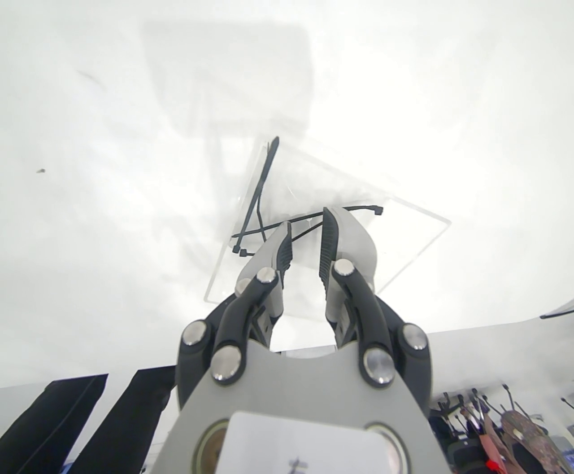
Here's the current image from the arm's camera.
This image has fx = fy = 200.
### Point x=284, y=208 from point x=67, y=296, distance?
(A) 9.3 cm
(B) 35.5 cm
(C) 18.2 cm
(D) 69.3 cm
(C)

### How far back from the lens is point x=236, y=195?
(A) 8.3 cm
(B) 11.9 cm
(B)

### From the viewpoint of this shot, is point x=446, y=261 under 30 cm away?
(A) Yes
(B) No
(A)

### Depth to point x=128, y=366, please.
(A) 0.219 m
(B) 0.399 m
(A)

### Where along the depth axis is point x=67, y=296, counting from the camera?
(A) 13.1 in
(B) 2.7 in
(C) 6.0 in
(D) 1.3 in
(C)

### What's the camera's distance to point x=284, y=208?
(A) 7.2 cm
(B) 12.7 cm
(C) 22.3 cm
(B)

